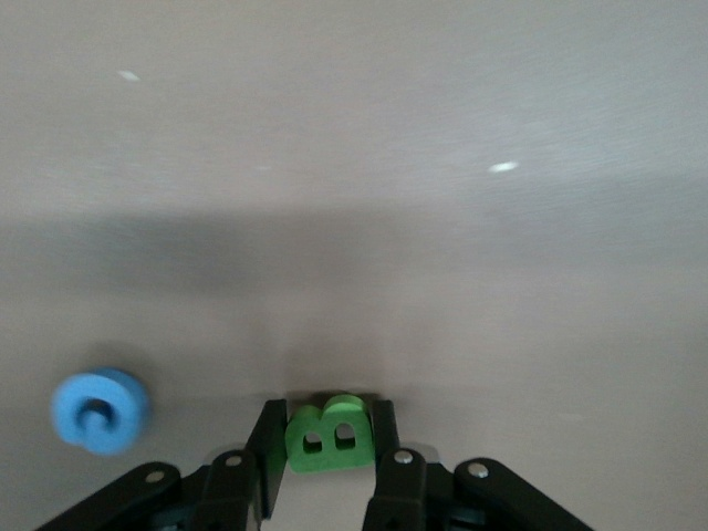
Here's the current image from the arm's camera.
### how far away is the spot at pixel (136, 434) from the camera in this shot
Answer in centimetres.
It's roughly 16.4 cm from the lens.

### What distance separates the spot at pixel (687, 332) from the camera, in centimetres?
Somewhere near 15.7 cm.

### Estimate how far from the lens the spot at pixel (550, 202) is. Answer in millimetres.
It's 151 mm away.

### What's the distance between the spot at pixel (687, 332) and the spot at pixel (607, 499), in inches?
The distance is about 2.8 in.

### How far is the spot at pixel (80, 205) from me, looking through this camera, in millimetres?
155 mm, roughly.

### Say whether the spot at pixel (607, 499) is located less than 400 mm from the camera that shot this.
yes

